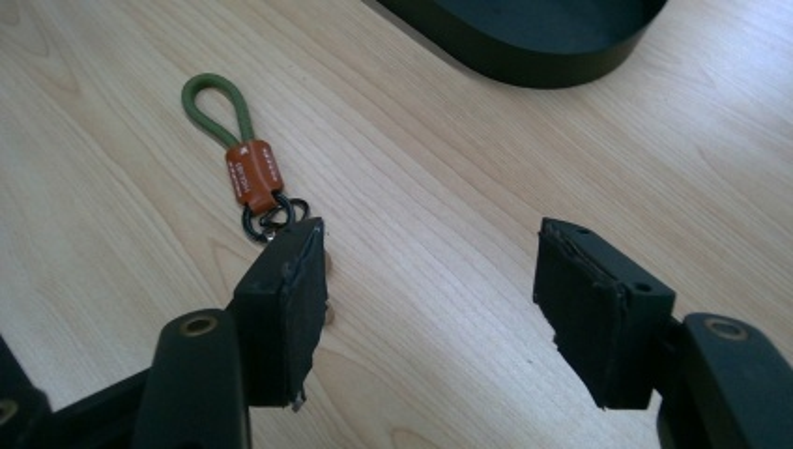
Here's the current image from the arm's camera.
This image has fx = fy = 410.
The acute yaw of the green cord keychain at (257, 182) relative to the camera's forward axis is 33 degrees.
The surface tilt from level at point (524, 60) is 87 degrees.
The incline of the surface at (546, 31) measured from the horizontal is 0 degrees.
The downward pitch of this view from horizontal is 68 degrees.
